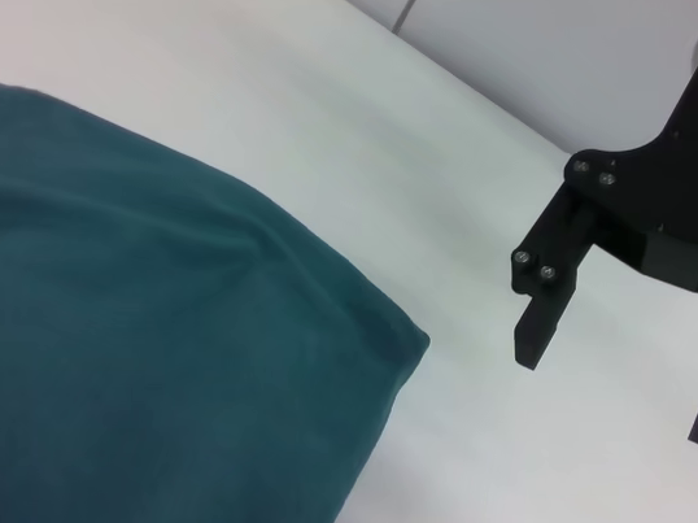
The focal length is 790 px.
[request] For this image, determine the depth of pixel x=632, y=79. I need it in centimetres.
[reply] 70.2cm
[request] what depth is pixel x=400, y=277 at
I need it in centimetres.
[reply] 46.9cm
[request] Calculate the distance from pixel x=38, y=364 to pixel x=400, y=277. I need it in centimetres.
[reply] 22.3cm
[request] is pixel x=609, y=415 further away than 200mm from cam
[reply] yes
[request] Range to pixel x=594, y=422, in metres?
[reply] 0.456m
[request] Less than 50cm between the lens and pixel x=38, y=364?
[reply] yes
